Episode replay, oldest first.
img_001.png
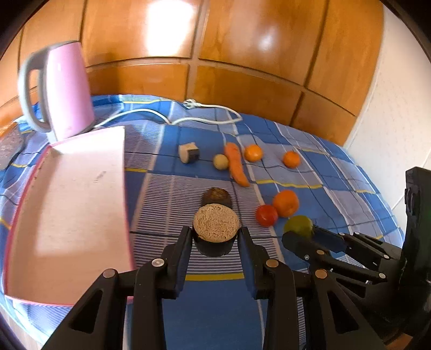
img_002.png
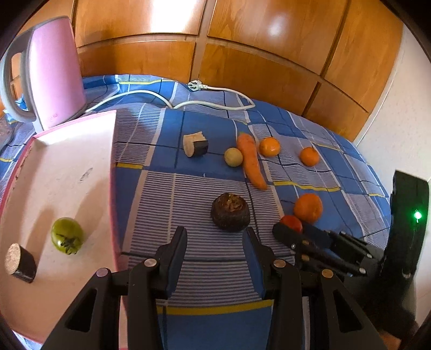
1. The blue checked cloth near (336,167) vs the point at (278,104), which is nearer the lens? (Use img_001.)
The blue checked cloth near (336,167)
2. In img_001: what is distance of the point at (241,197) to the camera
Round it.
24 cm
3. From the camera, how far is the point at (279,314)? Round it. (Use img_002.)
4 cm
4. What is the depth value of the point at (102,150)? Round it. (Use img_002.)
19 cm
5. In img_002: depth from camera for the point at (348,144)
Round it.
47 cm
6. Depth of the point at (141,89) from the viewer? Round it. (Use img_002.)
34 cm
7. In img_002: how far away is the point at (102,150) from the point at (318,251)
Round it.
28 cm
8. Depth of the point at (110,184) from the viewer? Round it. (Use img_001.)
20 cm
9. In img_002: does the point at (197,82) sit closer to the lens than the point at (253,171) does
No
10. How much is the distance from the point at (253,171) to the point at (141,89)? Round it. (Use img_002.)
36 cm
